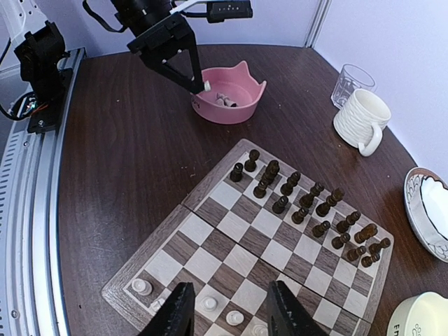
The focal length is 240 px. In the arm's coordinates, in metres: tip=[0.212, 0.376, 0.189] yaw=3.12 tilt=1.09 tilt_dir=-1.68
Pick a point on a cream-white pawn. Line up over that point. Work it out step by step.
Cream-white pawn: pixel (234, 318)
Where the gripper would land: (208, 312)
Offset right in the picture ≈ 0.027 m
Offset up in the picture ≈ -0.006 m
Picture right, in the arm's axes = (cos(yaw), sin(yaw)) = (cos(3.12), sin(3.12)) = (-1.000, 0.022)
Picture up, in the arm's axes = (-sin(yaw), cos(yaw)) = (-0.022, -1.000)
Move = offset right × picture right + offset up × picture up = 0.027 × (-1.000, 0.022) + (-0.006) × (-0.022, -1.000) = (-0.027, 0.007) m
Target = tip + move = (0.212, 0.376) + (-0.027, 0.007) = (0.185, 0.383) m
Distance to move = √((-0.027)² + 0.007²) = 0.028 m
Already lined up (within 0.02 m)? 0.028 ≥ 0.02, so no
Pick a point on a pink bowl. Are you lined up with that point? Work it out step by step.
Pink bowl: pixel (234, 82)
Where the gripper would land: (208, 312)
Offset right in the picture ≈ 0.036 m
Offset up in the picture ≈ 0.403 m
Picture right, in the arm's axes = (cos(yaw), sin(yaw)) = (cos(3.12), sin(3.12)) = (-1.000, 0.022)
Picture up, in the arm's axes = (-sin(yaw), cos(yaw)) = (-0.022, -1.000)
Move = offset right × picture right + offset up × picture up = 0.036 × (-1.000, 0.022) + 0.403 × (-0.022, -1.000) = (-0.045, -0.402) m
Target = tip + move = (0.212, 0.376) + (-0.045, -0.402) = (0.167, -0.026) m
Distance to move = √((-0.045)² + (-0.402)²) = 0.405 m
Lined up (within 0.02 m)? 0.405 ≥ 0.02, so no
